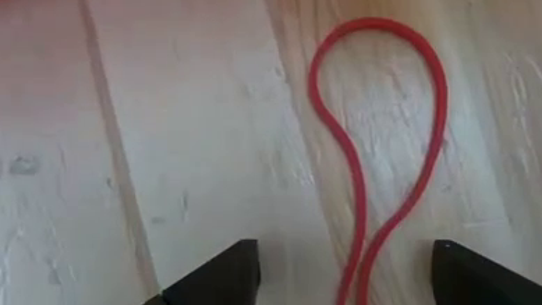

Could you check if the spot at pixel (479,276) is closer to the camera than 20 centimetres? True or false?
true
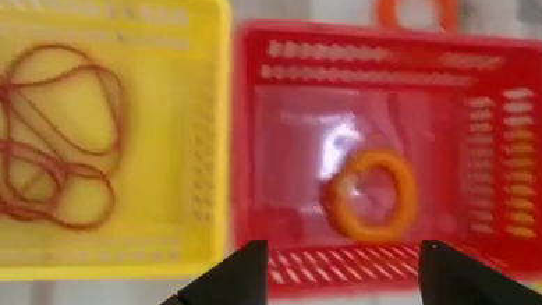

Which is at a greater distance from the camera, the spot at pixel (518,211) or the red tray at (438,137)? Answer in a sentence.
The red tray at (438,137) is the more distant one.
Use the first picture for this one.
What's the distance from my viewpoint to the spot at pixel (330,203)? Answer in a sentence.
That's 10.6 centimetres.
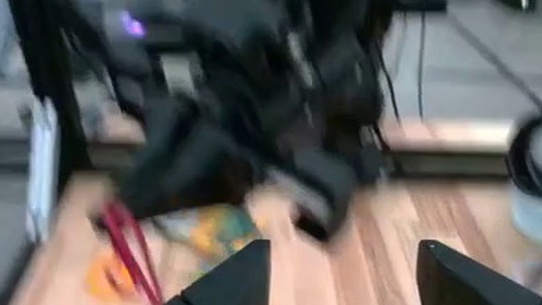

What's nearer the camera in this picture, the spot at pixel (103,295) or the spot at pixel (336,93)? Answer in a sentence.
The nearer one is the spot at pixel (336,93).
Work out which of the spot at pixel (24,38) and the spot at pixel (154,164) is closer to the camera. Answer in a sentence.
The spot at pixel (154,164) is closest.
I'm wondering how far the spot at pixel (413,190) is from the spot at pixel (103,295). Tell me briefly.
Just about 41.8 centimetres.
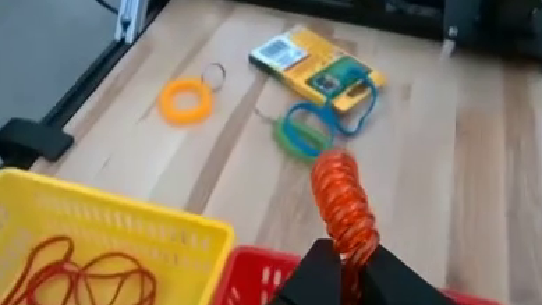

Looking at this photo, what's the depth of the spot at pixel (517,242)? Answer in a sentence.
It's roughly 31.7 centimetres from the lens.
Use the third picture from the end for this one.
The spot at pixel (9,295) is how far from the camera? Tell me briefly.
21.6 centimetres from the camera.
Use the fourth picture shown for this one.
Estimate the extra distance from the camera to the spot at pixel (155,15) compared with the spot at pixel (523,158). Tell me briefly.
Estimated 12.8 centimetres.
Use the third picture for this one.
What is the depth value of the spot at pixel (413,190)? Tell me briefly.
Approximately 63.0 centimetres.
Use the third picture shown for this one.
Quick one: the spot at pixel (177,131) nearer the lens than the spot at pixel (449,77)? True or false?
true
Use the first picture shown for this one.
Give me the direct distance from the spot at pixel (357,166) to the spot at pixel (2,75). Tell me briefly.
Close to 8.8 centimetres.
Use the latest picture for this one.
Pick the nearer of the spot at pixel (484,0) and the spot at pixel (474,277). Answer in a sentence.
It's the spot at pixel (474,277).
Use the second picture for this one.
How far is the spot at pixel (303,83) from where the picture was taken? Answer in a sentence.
It's 23.8 centimetres away.
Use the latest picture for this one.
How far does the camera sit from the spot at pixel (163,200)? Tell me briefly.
About 33.8 centimetres.
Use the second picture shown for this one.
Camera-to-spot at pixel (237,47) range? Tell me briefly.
Roughly 18.4 centimetres from the viewpoint.
